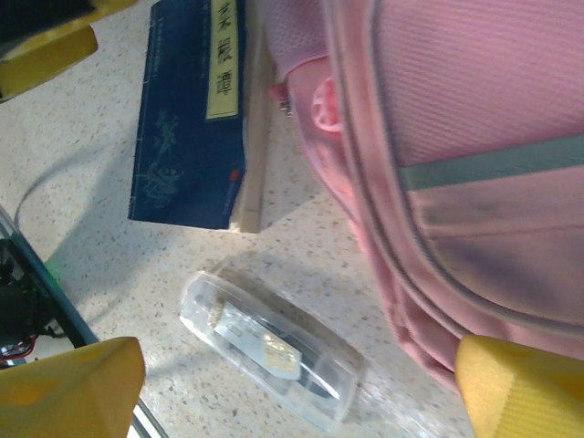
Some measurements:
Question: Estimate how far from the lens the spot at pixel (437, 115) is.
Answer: Approximately 126mm

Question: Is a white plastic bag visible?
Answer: No

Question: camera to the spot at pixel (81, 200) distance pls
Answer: Approximately 353mm

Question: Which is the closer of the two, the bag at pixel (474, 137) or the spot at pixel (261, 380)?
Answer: The bag at pixel (474, 137)

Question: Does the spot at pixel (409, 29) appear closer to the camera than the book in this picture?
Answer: Yes

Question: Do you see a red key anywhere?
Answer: No

